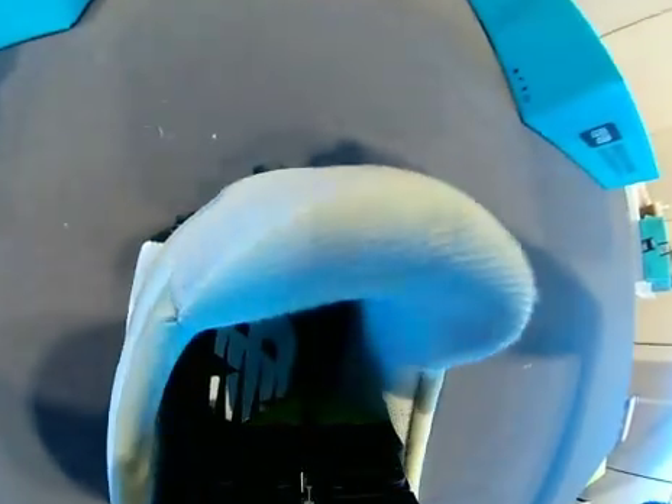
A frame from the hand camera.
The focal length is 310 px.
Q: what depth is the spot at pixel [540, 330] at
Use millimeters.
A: Roughly 235 mm.
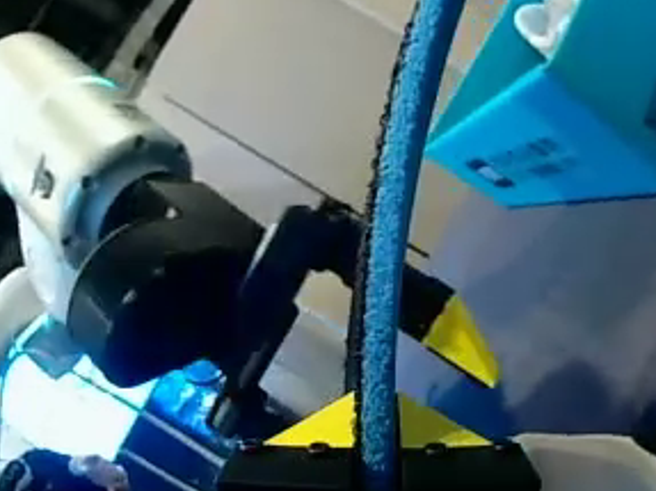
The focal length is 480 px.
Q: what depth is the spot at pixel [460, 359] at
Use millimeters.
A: Roughly 183 mm.
